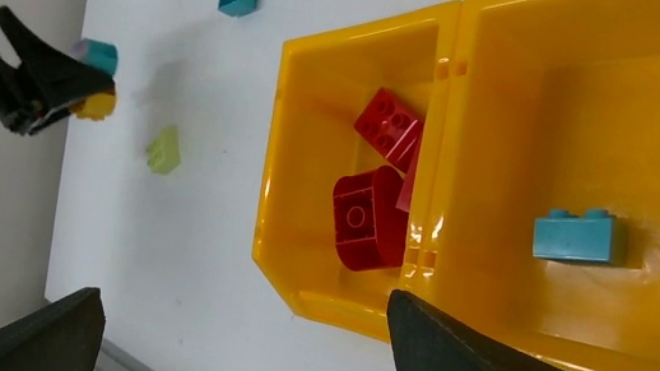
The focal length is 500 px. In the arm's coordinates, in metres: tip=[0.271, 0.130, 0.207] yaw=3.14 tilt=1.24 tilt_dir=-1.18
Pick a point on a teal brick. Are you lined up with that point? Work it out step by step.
Teal brick: at (580, 239)
Spot straight below the gripper: (489, 314)
Gap right in the image ≈ 0.048 m
Gap up in the image ≈ 0.032 m
Image right, in the arm's axes = (cos(yaw), sin(yaw)) = (cos(3.14), sin(3.14)) = (-1.000, 0.002)
Image up, in the arm's axes = (-sin(yaw), cos(yaw)) = (-0.002, -1.000)
Move = gap right × image right + gap up × image up = 0.048 × (-1.000, 0.002) + 0.032 × (-0.002, -1.000) = (-0.048, -0.032) m
Goal = tip + move = (0.271, 0.130) + (-0.048, -0.032) = (0.223, 0.098) m
Distance to move = √((-0.048)² + (-0.032)²) = 0.058 m
Lined up (within 0.02 m)? 0.058 ≥ 0.02, so no
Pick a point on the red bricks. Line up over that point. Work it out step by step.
Red bricks: at (373, 208)
Spot straight below the gripper: (489, 314)
Gap right in the image ≈ -0.054 m
Gap up in the image ≈ 0.063 m
Image right, in the arm's axes = (cos(yaw), sin(yaw)) = (cos(3.14), sin(3.14)) = (-1.000, 0.002)
Image up, in the arm's axes = (-sin(yaw), cos(yaw)) = (-0.002, -1.000)
Move = gap right × image right + gap up × image up = -0.054 × (-1.000, 0.002) + 0.063 × (-0.002, -1.000) = (0.054, -0.063) m
Goal = tip + move = (0.271, 0.130) + (0.054, -0.063) = (0.325, 0.067) m
Distance to move = √(0.054² + (-0.063)²) = 0.083 m
Lined up before moving (within 0.02 m)? 0.083 ≥ 0.02, so no
